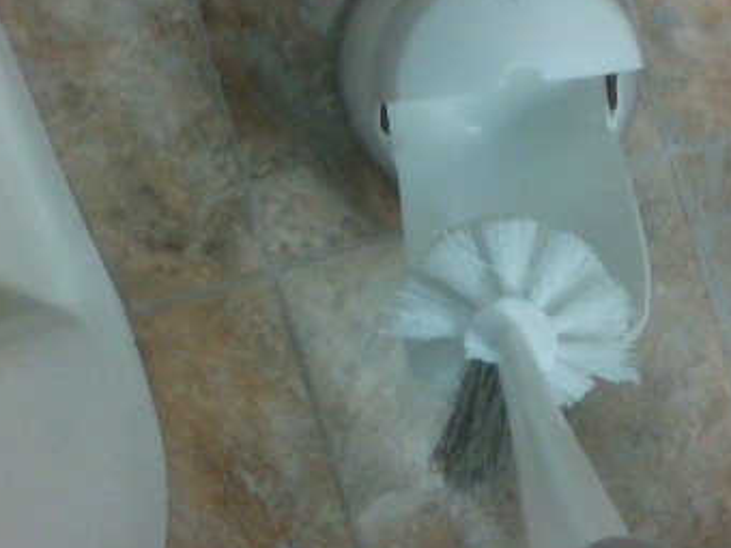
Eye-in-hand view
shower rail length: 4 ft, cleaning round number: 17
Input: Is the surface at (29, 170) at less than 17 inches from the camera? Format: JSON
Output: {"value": false}
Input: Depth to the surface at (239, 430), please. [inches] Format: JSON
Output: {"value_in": 25.4}
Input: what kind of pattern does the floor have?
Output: mottled brown and tan tiles
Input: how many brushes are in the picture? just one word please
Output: one
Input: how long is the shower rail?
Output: the shower rail is 4 ft long.
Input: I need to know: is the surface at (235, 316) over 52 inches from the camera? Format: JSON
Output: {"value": false}
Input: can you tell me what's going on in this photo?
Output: a white toilet brush is being held over a tiled floor in front of its open white holder, with a smooth white curved object off to the left.
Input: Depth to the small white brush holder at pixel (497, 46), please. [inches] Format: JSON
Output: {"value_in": 16.8}
